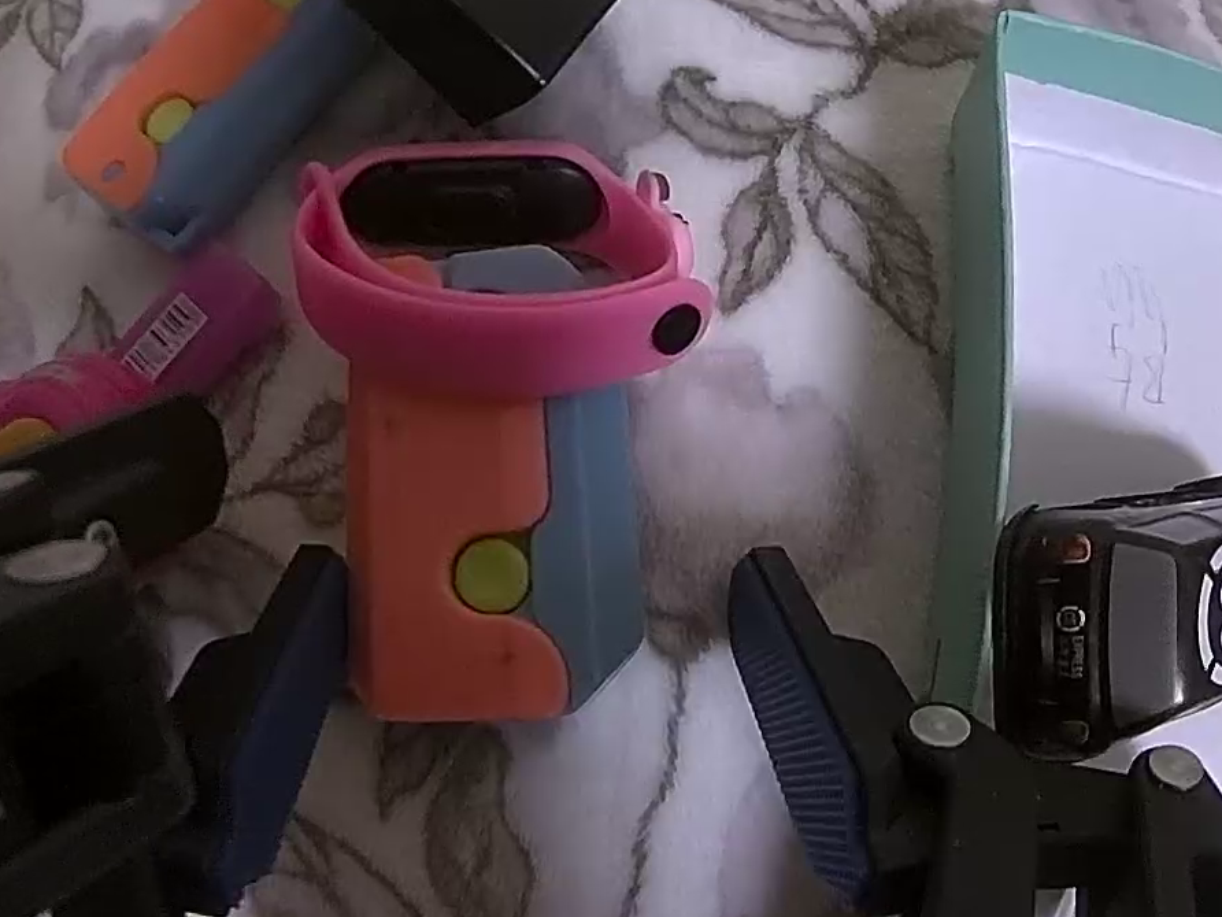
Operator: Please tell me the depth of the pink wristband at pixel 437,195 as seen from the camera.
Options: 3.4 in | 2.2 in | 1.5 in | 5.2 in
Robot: 5.2 in
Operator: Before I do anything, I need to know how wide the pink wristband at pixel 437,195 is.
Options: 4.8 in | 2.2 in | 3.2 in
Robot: 2.2 in
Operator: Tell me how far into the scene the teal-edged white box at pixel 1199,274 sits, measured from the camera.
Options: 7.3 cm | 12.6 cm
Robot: 12.6 cm
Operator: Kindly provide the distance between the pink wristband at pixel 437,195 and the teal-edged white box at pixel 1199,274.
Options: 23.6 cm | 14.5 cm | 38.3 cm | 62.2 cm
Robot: 14.5 cm
